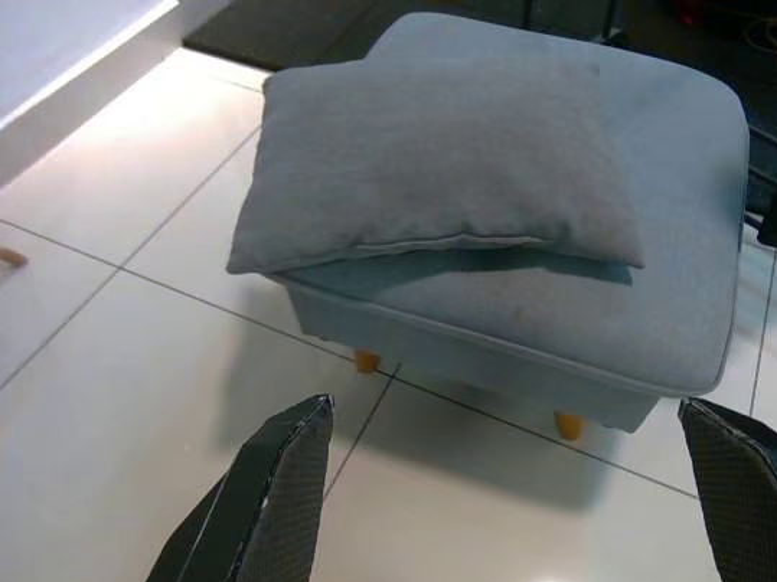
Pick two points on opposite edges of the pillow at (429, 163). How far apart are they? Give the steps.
True size ≈ 33.6 cm
Edge pixels: (255, 166), (612, 160)
Apparent size = √((612 - 255)² + (166 - 160)²) = 357 px
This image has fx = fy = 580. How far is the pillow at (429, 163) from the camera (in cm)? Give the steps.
Distance = focal length × true size / apparent size = 580 × 33.6 / 357 = 54.6 cm
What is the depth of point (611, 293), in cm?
54.4
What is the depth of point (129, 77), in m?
1.310
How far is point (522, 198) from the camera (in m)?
0.511
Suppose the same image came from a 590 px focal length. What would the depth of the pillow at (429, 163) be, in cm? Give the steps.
Distance = focal length × true size / apparent size = 590 × 33.6 / 357 = 55.5 cm
